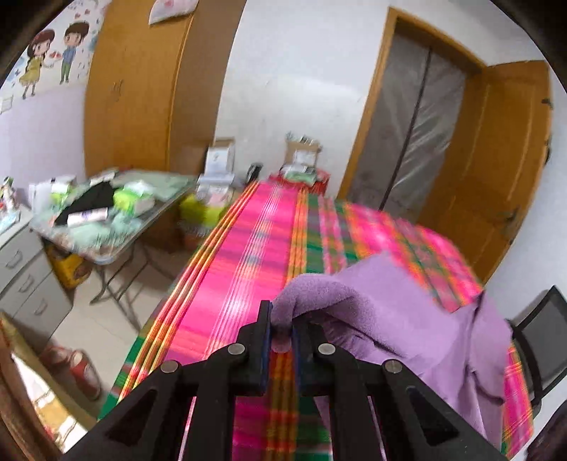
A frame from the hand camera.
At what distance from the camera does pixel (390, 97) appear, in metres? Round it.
Roughly 1.21 m.

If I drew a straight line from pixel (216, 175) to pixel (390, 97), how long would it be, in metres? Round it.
I get 1.44 m.

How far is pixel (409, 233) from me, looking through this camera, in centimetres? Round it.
Approximately 59 cm.

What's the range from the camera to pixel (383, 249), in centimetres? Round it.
47 cm from the camera.

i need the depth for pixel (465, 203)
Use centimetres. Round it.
About 102 cm.

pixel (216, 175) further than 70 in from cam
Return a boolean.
False

